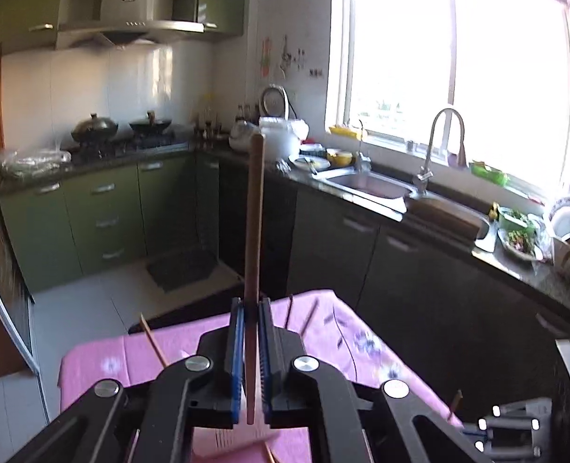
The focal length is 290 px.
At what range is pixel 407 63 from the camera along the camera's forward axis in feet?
4.26

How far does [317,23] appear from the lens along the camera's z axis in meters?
1.46

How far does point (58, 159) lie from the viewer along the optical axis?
123.9 centimetres

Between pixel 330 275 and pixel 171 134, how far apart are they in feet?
5.10

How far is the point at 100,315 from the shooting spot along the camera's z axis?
1349 mm

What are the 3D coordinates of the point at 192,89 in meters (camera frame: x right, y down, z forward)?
(-0.732, -1.178, 2.088)

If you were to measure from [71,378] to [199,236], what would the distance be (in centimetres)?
169.7

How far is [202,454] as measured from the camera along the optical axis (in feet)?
0.93

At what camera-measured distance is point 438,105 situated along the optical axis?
1266mm

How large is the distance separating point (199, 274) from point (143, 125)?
3.459 ft

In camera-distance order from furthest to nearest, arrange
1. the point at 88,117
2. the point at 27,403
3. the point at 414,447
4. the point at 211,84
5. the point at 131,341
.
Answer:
the point at 211,84, the point at 88,117, the point at 27,403, the point at 131,341, the point at 414,447

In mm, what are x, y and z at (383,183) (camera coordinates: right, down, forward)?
(477, -231, 1323)

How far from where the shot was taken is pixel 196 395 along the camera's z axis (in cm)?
6.7

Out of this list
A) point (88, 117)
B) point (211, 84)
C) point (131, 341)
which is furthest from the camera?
point (211, 84)

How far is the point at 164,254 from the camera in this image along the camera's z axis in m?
1.89

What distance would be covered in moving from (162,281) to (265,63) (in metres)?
1.68

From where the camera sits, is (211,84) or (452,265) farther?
(211,84)

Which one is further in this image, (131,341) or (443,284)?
(443,284)

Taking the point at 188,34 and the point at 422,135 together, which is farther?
the point at 188,34

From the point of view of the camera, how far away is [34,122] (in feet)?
4.16

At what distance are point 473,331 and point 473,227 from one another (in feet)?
1.10

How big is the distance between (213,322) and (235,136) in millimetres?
1300

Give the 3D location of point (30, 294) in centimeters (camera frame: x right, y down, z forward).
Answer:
(-156.6, 39.7, 124.5)
